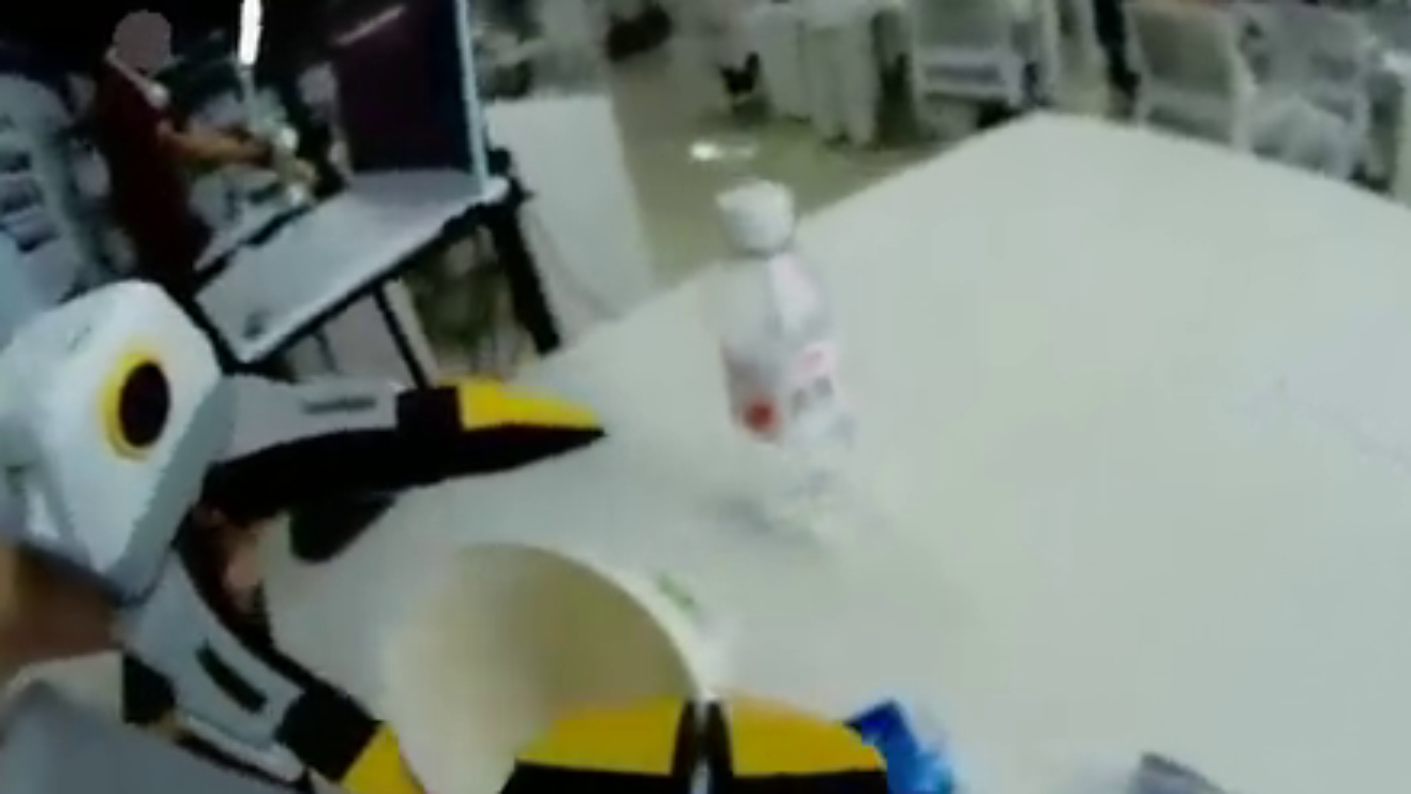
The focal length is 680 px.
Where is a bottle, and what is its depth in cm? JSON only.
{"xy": [779, 351], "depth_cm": 29.9}
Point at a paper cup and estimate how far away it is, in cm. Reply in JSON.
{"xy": [522, 641], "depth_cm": 13.7}
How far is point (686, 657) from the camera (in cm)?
11.7
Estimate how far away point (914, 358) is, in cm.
46.6
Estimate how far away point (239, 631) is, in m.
0.146
